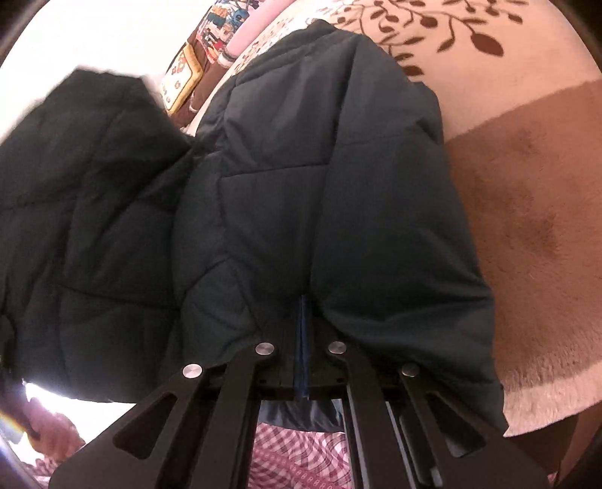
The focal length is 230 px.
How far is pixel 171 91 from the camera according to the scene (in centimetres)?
94.9

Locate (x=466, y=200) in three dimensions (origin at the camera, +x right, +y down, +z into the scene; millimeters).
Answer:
(90, -25, 99)

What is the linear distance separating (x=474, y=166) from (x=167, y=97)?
1470 mm

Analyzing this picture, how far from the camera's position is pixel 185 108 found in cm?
95.6

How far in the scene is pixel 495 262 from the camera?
84 millimetres

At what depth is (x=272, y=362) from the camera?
84mm

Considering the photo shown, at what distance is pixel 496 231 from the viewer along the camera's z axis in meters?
0.085

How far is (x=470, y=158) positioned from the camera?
9.7cm

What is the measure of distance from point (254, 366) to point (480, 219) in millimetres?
125

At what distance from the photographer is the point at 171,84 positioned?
932 mm

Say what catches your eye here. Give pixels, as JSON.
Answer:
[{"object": "bunched jacket", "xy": [320, 169]}]

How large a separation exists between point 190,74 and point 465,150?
129.9 centimetres

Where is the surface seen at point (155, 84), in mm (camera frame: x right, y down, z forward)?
(-1129, -1290, 1241)

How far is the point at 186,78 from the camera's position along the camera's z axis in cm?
87.4
